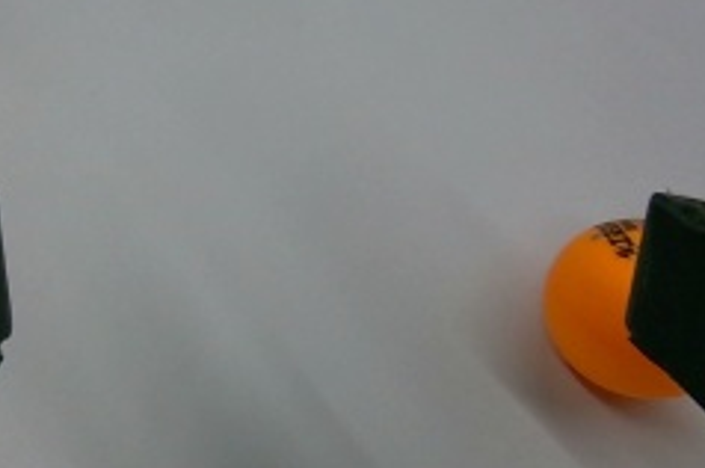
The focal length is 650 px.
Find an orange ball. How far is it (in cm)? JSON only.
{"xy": [593, 271], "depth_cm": 13.8}
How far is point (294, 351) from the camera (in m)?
0.163
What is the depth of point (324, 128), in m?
0.206
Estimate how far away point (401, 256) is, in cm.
17.8
